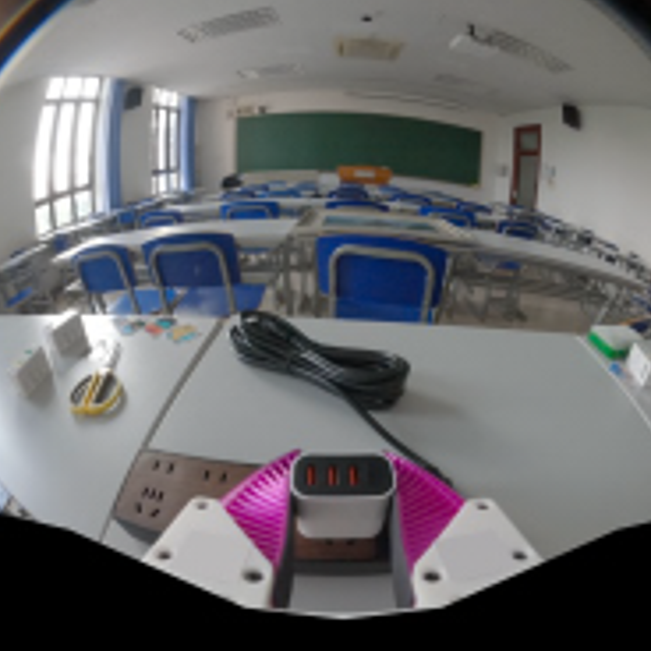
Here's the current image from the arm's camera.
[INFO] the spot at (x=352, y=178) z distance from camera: 5057 mm
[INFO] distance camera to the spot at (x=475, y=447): 243 mm
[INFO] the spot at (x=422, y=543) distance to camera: 74 mm
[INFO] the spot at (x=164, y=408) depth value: 287 mm
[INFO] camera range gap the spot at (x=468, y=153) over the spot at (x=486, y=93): 1640 mm
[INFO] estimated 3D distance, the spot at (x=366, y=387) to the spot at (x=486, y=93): 6628 mm
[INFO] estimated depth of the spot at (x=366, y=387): 280 mm
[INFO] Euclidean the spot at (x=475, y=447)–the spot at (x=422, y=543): 206 mm
